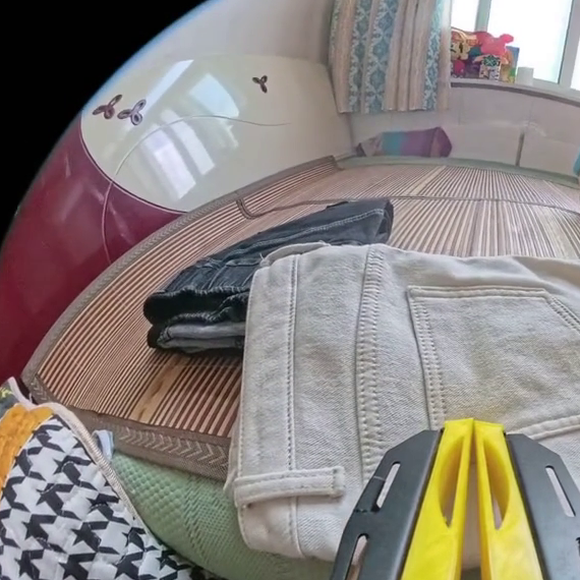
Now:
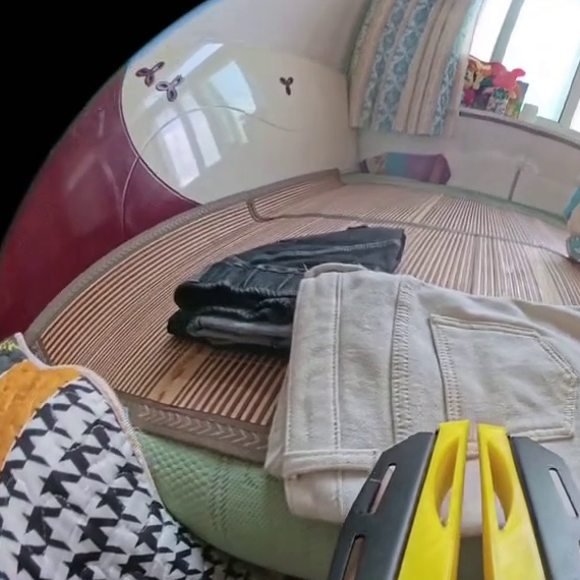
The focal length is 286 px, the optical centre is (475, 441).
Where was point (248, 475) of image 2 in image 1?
[215, 496]
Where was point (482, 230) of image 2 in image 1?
[486, 194]
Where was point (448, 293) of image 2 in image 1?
[432, 258]
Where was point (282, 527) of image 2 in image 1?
[253, 551]
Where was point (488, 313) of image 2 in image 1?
[483, 275]
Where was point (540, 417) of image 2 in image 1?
[551, 403]
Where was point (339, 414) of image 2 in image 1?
[293, 426]
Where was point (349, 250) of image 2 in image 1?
[325, 229]
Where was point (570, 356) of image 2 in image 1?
out of view
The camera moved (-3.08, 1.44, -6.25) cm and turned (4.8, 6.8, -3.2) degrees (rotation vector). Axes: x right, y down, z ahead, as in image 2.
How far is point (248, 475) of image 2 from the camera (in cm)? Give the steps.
In image 1: (215, 496)
Lens distortion: too large to triangulate
Depth by eye ~ 20.4 cm
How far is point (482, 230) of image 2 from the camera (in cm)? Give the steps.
In image 1: (486, 194)
Lens distortion: too large to triangulate
Depth by eye ~ 74.5 cm
